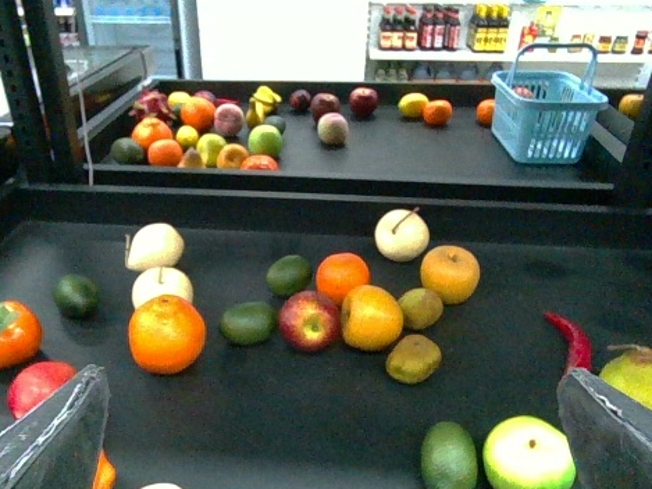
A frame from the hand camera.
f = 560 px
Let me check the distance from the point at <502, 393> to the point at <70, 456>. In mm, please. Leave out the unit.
668
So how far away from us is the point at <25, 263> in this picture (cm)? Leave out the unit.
90.7
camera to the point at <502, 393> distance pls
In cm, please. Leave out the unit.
68.2
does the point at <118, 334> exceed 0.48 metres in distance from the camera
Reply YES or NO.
YES
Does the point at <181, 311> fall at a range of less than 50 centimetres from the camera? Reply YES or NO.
NO
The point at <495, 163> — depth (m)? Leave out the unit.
1.384
